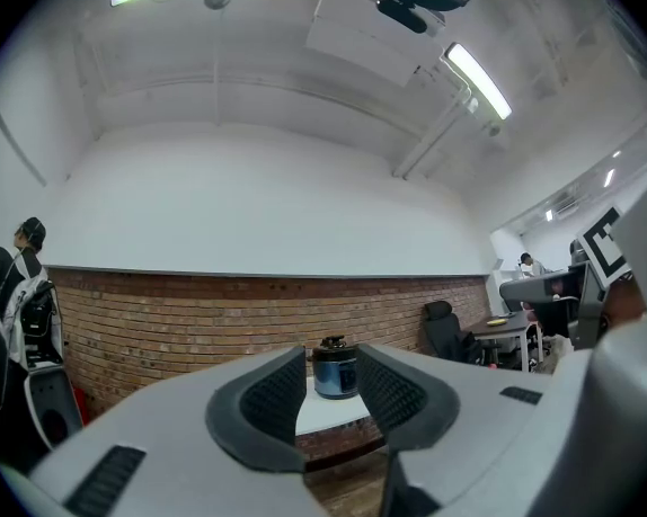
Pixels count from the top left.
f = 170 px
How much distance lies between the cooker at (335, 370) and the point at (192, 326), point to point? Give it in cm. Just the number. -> 89.4
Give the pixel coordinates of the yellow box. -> Not found.
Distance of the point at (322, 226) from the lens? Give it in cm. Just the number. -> 130.4
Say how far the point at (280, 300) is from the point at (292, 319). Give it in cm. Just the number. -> 15.4
